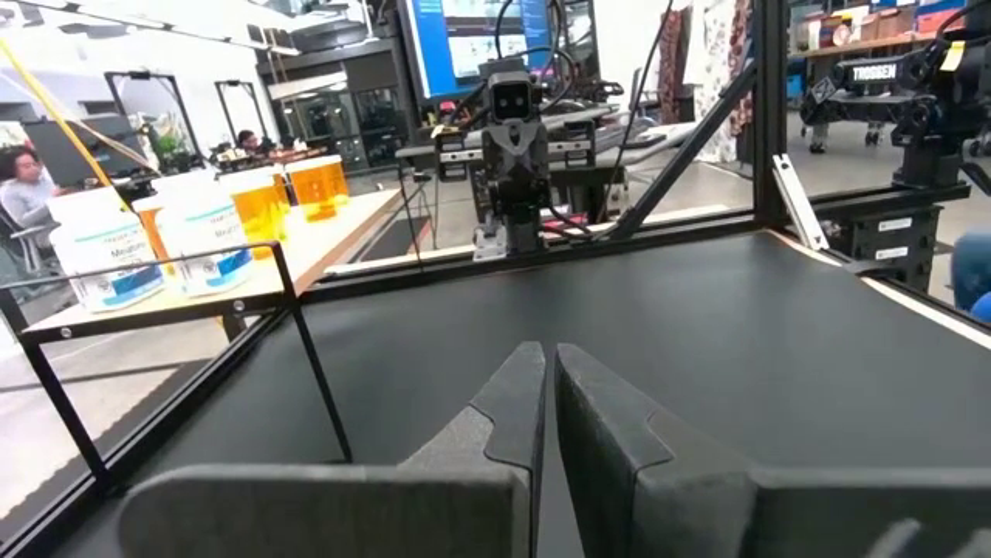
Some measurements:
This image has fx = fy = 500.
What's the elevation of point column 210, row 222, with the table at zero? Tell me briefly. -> It's 7.8 inches up.
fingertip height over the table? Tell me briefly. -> The drop is 7.6 inches.
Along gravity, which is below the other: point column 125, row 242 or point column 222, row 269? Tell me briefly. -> It's point column 222, row 269.
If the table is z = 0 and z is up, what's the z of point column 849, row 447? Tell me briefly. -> It's 0.0 inches up.
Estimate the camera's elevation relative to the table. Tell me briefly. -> It's 9.9 inches up.
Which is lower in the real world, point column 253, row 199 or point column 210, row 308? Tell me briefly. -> Point column 210, row 308 is lower.
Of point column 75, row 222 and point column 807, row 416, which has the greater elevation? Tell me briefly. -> It's point column 75, row 222.
